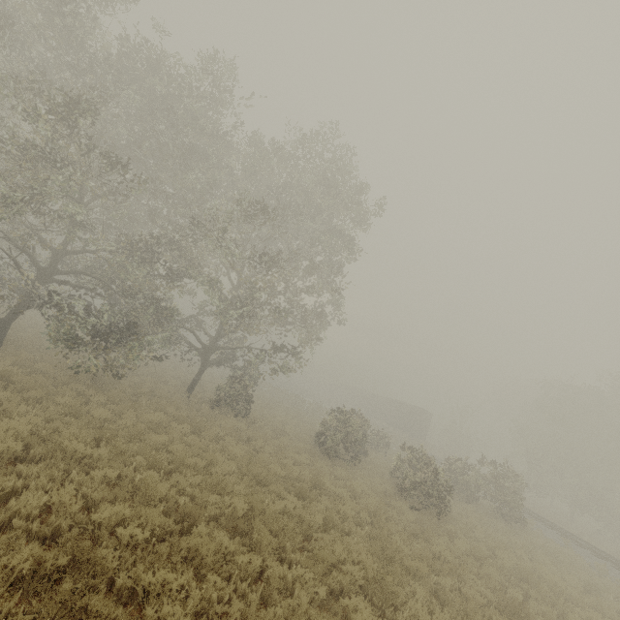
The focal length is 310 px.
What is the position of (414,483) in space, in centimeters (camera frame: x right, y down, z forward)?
(485, 809, 1443)

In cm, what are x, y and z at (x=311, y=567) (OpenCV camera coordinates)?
(3, 558, 673)

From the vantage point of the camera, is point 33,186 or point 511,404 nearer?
point 33,186

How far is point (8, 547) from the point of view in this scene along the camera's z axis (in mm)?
4758

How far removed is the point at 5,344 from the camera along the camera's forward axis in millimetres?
14430

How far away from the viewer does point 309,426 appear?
2423 cm

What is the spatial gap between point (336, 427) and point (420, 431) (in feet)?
93.5

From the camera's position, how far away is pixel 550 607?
30.9 ft

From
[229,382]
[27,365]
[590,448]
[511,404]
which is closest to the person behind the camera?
[27,365]

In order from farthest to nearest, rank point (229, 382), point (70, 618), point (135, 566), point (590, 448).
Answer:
point (590, 448) → point (229, 382) → point (135, 566) → point (70, 618)

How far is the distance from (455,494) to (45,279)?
84.7 feet

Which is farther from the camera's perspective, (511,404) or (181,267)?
(511,404)

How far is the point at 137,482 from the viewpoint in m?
7.57

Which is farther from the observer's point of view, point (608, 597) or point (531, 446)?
point (531, 446)

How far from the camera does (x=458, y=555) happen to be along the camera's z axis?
1080cm

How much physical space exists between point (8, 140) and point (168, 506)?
12171 mm

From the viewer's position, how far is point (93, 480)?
6.99 m

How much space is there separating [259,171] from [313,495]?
1551cm

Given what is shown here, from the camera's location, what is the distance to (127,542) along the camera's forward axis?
19.5 ft

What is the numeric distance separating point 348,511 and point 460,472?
44.9ft

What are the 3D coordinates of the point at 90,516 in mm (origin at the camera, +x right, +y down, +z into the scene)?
(-4128, 3891, 5832)
